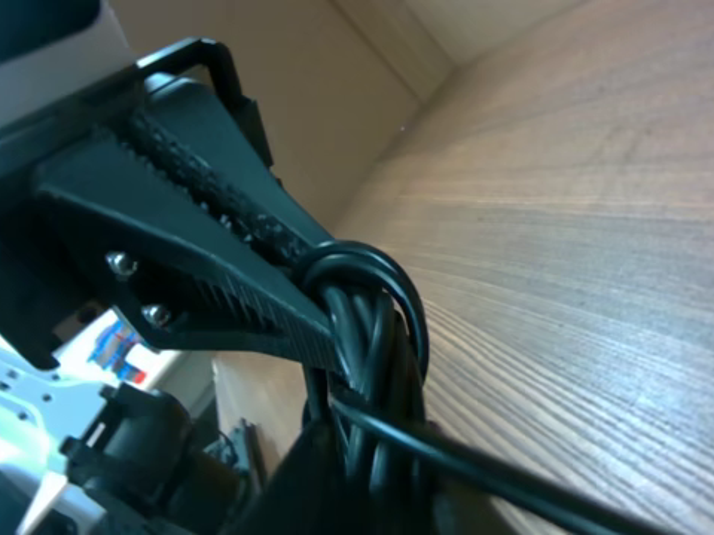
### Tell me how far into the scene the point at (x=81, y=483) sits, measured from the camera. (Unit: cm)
34.4 cm.

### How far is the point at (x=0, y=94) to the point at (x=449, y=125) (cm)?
72.5 cm.

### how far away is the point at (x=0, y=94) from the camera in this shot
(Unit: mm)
113 mm.

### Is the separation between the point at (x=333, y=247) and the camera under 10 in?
Yep.

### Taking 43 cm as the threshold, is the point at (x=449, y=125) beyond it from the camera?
Yep.

